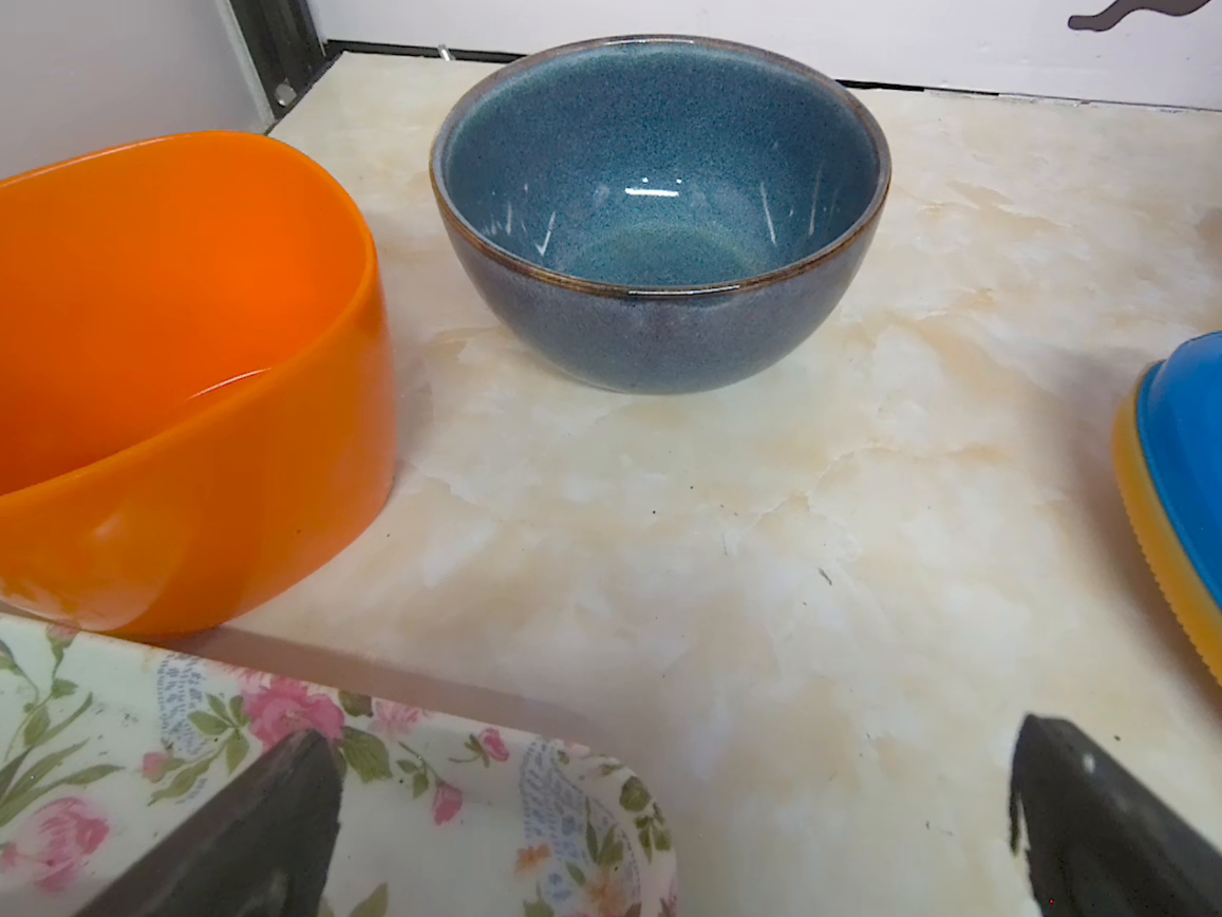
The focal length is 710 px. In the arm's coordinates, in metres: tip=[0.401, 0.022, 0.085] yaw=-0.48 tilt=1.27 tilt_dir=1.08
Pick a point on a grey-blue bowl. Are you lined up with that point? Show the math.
Grey-blue bowl: pixel (662, 178)
Spot straight below the gripper: (660, 882)
Offset right in the image ~ 0.000 m
Offset up in the image ~ 0.215 m
Image right, in the arm's axes = (cos(yaw), sin(yaw)) = (cos(-0.48), sin(-0.48)) = (0.887, -0.462)
Image up, in the arm's axes = (-sin(yaw), cos(yaw)) = (0.462, 0.887)
Move = offset right * image right + offset up * image up = 0.000 * (0.887, -0.462) + 0.215 * (0.462, 0.887) = (0.099, 0.191) m
Goal = tip + move = (0.401, 0.022) + (0.099, 0.191) = (0.500, 0.213) m
Length of the move = sqrt(0.099**2 + 0.191**2) = 0.215 m
Lined up (within 0.02 m)? 0.215 >= 0.02, so no
